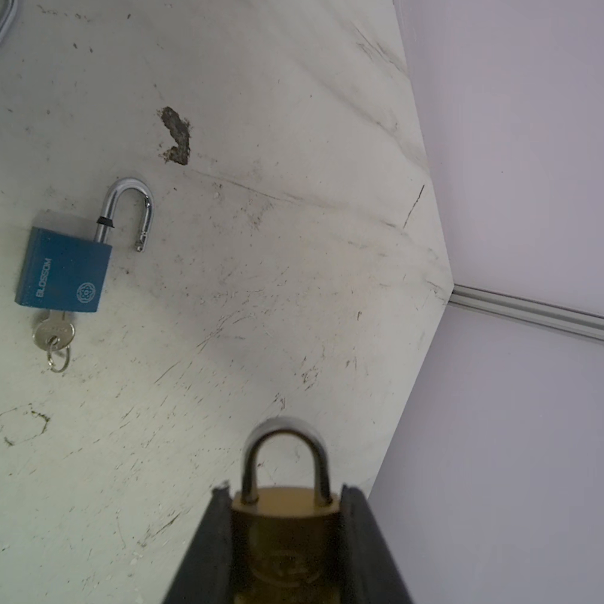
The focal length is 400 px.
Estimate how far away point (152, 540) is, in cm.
29.6
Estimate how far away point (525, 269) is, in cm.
66.1
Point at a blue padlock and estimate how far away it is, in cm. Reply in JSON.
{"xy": [66, 261], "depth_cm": 19.6}
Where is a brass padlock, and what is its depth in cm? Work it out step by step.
Location: (285, 521)
Opposite edges: (231, 521), (338, 520)
Size in pixels = sqrt((338 - 231)^2 + (521 - 520)^2) = 107 px
True size ≈ 2.1 cm
Depth = focal length * true size / size in pixels = 400 * 2.1 / 107 = 7.9 cm
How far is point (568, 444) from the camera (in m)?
0.616
